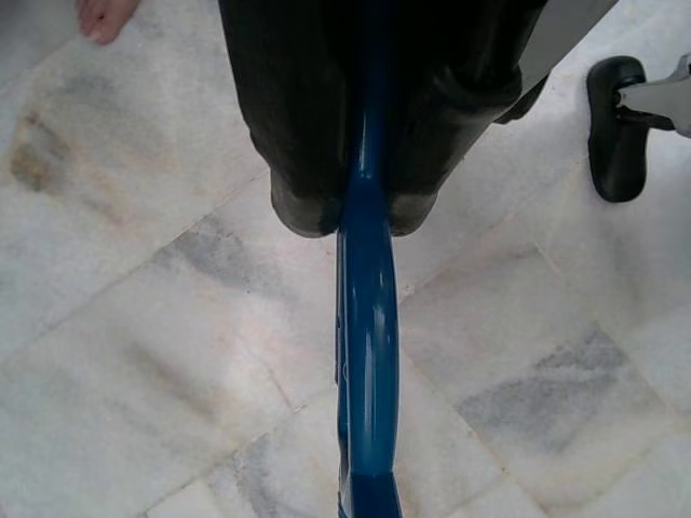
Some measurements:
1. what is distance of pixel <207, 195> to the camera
approximately 639 millimetres
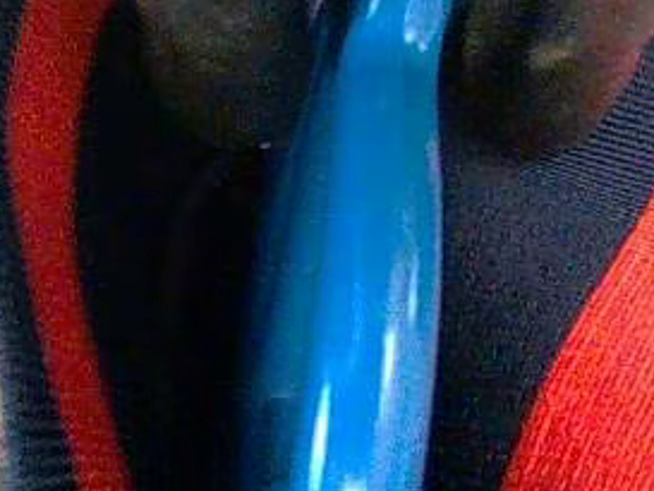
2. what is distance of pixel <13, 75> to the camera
approximately 78 millimetres
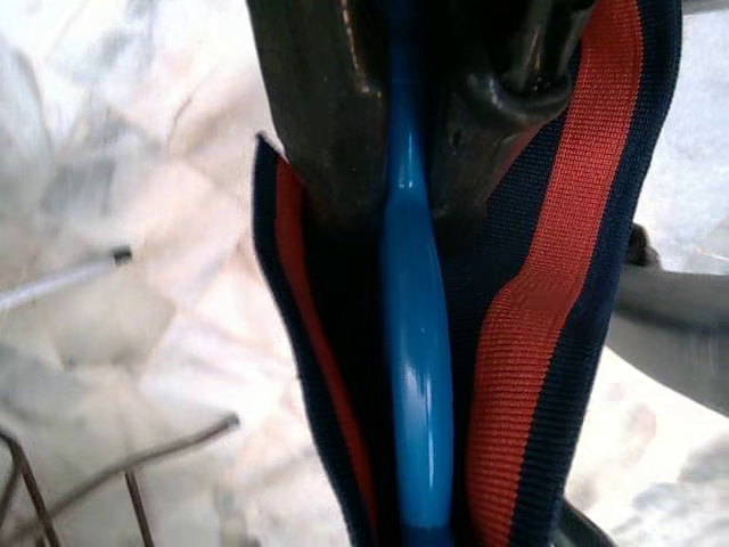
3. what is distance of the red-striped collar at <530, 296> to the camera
approximately 88 millimetres
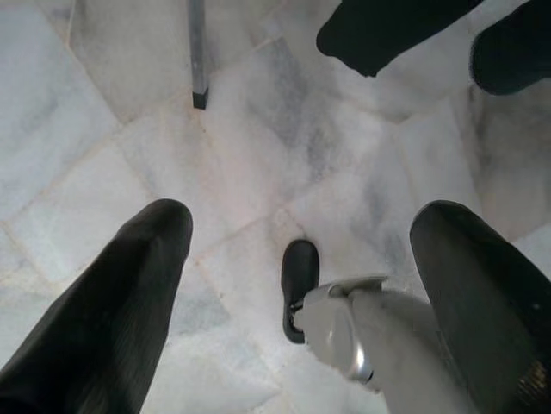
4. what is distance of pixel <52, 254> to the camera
approximately 632 millimetres
